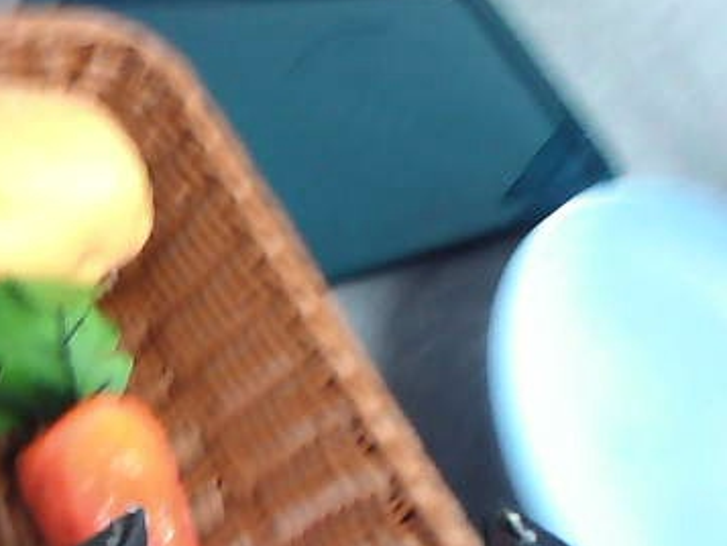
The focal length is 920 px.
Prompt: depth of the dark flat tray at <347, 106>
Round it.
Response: Approximately 0.44 m.

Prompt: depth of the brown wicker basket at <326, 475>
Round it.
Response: Approximately 0.27 m.

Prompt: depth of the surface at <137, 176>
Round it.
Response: Approximately 0.28 m.

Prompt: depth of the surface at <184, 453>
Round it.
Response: Approximately 0.28 m.

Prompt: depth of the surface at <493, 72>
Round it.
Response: Approximately 0.51 m.

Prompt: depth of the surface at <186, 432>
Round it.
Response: Approximately 0.29 m.

